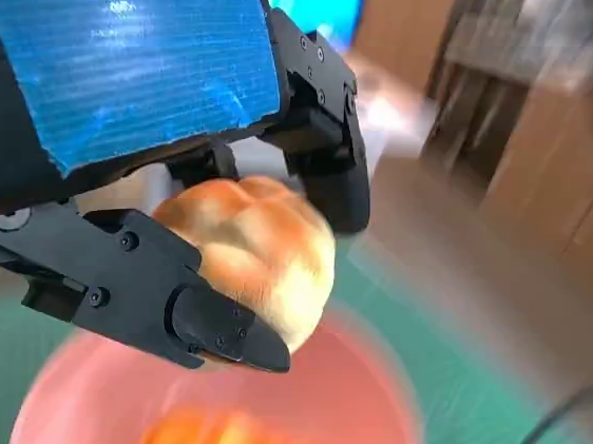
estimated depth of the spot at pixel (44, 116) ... 0.051 meters
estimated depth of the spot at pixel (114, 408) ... 0.235 meters
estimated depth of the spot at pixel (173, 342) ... 0.096 meters
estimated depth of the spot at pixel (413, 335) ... 0.451 meters
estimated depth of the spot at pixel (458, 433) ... 0.345 meters
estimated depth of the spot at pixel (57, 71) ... 0.052 meters
